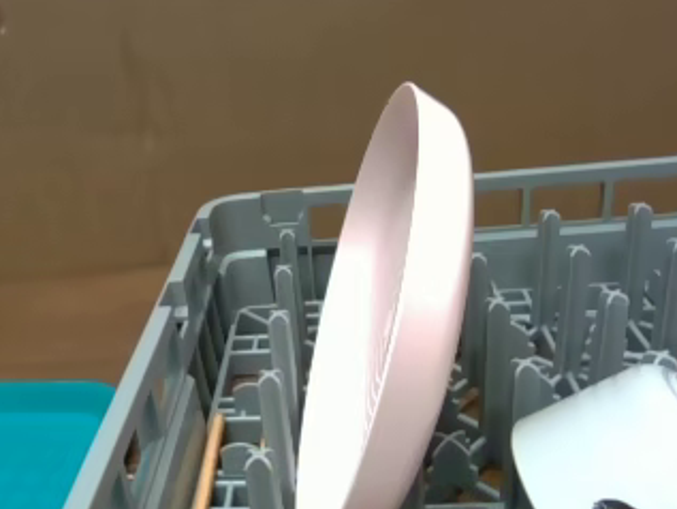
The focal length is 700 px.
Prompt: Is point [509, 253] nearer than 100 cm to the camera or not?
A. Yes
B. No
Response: A

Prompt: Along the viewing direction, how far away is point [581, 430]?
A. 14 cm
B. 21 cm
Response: B

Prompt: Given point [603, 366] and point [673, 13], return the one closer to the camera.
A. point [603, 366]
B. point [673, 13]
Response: A

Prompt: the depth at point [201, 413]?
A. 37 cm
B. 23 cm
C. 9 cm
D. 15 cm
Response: A

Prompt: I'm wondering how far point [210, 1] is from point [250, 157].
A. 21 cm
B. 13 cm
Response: B

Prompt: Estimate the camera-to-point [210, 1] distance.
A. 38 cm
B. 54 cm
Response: B

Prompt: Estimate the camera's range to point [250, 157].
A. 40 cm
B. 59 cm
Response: B

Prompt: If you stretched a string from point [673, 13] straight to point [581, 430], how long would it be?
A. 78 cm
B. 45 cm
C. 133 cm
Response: B

